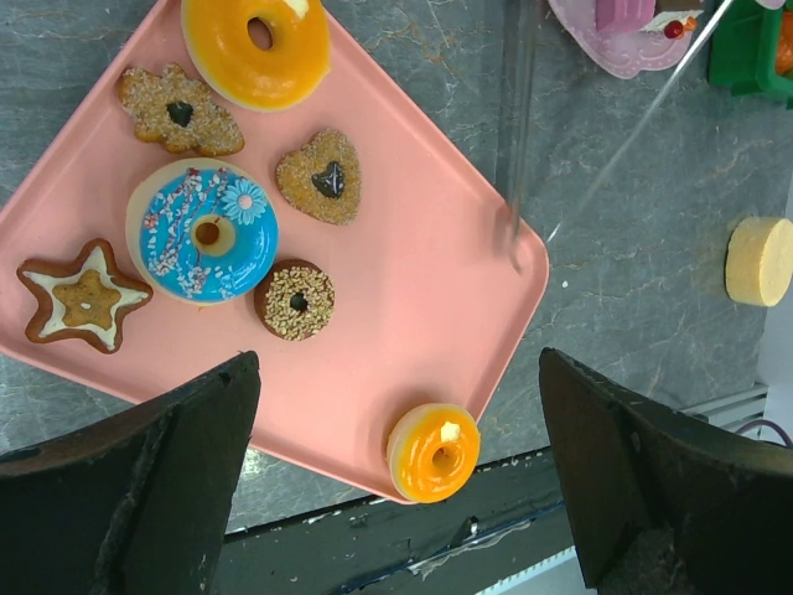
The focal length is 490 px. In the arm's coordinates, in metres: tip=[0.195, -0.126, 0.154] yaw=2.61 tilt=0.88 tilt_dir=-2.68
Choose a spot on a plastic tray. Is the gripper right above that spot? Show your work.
Plastic tray: pixel (436, 309)
Where the gripper would land: (261, 303)
Offset right in the image ≈ 0.129 m
Offset up in the image ≈ -0.019 m
Image right, in the arm's axes = (cos(yaw), sin(yaw)) = (cos(2.61), sin(2.61)) = (-0.862, 0.507)
Image up, in the arm's axes = (-sin(yaw), cos(yaw)) = (-0.507, -0.862)
Move = offset right * image right + offset up * image up = 0.129 * (-0.862, 0.507) + (-0.019) * (-0.507, -0.862) = (-0.102, 0.082) m
Goal = tip + move = (0.195, -0.126) + (-0.102, 0.082) = (0.093, -0.044) m
Length of the move = sqrt((-0.102)^2 + 0.082^2) = 0.131 m
Lined up (within 0.02 m)? 0.131 >= 0.02, so no
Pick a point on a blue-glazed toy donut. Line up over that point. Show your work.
Blue-glazed toy donut: pixel (202, 226)
Where the gripper would land: (261, 303)
Offset right in the image ≈ -0.027 m
Offset up in the image ≈ 0.040 m
Image right, in the arm's axes = (cos(yaw), sin(yaw)) = (cos(2.61), sin(2.61)) = (-0.862, 0.507)
Image up, in the arm's axes = (-sin(yaw), cos(yaw)) = (-0.507, -0.862)
Move = offset right * image right + offset up * image up = -0.027 * (-0.862, 0.507) + 0.040 * (-0.507, -0.862) = (0.003, -0.048) m
Goal = tip + move = (0.195, -0.126) + (0.003, -0.048) = (0.198, -0.174) m
Length of the move = sqrt(0.003^2 + (-0.048)^2) = 0.048 m
Lined up before the move (within 0.02 m)? 0.048 >= 0.02, so no
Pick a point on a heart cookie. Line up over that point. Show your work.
Heart cookie: pixel (317, 176)
Where the gripper would land: (261, 303)
Offset right in the image ≈ 0.035 m
Offset up in the image ≈ 0.066 m
Image right, in the arm's axes = (cos(yaw), sin(yaw)) = (cos(2.61), sin(2.61)) = (-0.862, 0.507)
Image up, in the arm's axes = (-sin(yaw), cos(yaw)) = (-0.507, -0.862)
Move = offset right * image right + offset up * image up = 0.035 * (-0.862, 0.507) + 0.066 * (-0.507, -0.862) = (-0.064, -0.039) m
Goal = tip + move = (0.195, -0.126) + (-0.064, -0.039) = (0.131, -0.165) m
Length of the move = sqrt((-0.064)^2 + (-0.039)^2) = 0.075 m
Lined up before the move (within 0.02 m)? 0.075 >= 0.02, so no
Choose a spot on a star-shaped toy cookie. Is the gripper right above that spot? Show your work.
Star-shaped toy cookie: pixel (87, 296)
Where the gripper would land: (261, 303)
Offset right in the image ≈ -0.078 m
Offset up in the image ≈ 0.010 m
Image right, in the arm's axes = (cos(yaw), sin(yaw)) = (cos(2.61), sin(2.61)) = (-0.862, 0.507)
Image up, in the arm's axes = (-sin(yaw), cos(yaw)) = (-0.507, -0.862)
Move = offset right * image right + offset up * image up = -0.078 * (-0.862, 0.507) + 0.010 * (-0.507, -0.862) = (0.062, -0.048) m
Goal = tip + move = (0.195, -0.126) + (0.062, -0.048) = (0.257, -0.174) m
Length of the move = sqrt(0.062^2 + (-0.048)^2) = 0.078 m
Lined up (within 0.02 m)? 0.078 >= 0.02, so no
